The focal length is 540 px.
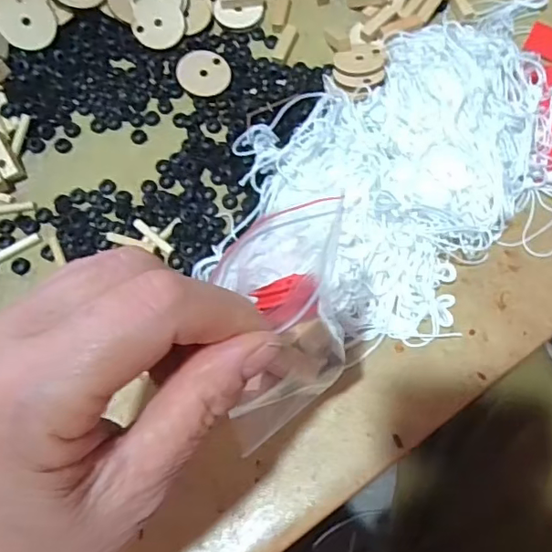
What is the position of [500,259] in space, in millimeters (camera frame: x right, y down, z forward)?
(136, -10, 315)

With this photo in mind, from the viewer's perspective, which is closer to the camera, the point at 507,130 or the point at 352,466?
the point at 352,466

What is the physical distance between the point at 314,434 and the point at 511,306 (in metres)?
0.136

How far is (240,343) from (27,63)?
311 mm

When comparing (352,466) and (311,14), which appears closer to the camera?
(352,466)

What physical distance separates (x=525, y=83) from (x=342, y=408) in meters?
0.233

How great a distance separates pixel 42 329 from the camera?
0.142 m

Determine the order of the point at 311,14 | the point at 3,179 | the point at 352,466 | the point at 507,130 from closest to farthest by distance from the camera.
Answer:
the point at 352,466, the point at 507,130, the point at 3,179, the point at 311,14

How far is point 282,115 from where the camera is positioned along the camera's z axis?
342 mm

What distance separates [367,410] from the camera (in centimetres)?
29.1

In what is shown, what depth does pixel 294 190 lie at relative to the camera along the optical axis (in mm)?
308

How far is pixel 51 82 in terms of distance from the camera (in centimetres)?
37.3

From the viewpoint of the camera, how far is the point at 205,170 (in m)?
0.352

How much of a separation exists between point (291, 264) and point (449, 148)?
4.54 inches

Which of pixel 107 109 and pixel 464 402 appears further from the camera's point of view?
pixel 107 109

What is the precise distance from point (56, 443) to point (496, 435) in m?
0.377

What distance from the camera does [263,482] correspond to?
0.933 feet

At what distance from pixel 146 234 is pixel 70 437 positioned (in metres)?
0.208

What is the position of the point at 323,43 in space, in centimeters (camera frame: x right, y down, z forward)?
(3.4, -16.4, 37.9)

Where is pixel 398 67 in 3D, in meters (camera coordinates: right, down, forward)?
(0.075, -0.127, 0.325)

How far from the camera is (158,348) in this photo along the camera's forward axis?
13.9 centimetres

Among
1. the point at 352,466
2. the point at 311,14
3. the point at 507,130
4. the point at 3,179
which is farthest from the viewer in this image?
the point at 311,14

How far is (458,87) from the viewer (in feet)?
0.995
